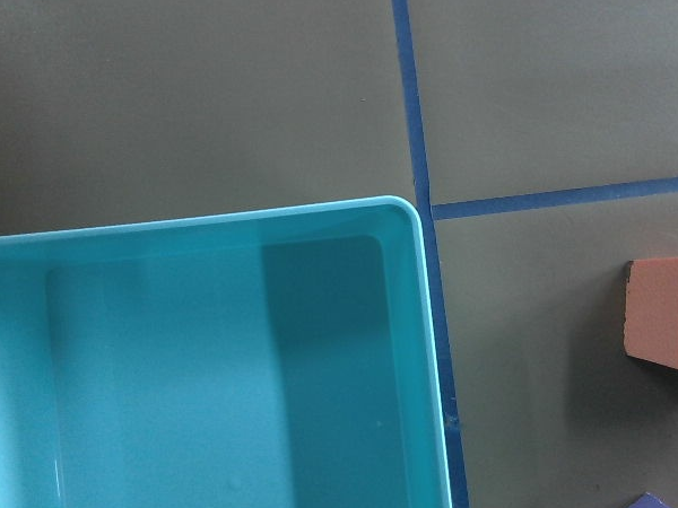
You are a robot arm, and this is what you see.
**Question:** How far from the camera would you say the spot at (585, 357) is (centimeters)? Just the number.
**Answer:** 34.0

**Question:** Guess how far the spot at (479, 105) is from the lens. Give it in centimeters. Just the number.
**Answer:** 34.5

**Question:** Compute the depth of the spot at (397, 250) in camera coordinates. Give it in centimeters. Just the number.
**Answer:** 29.7

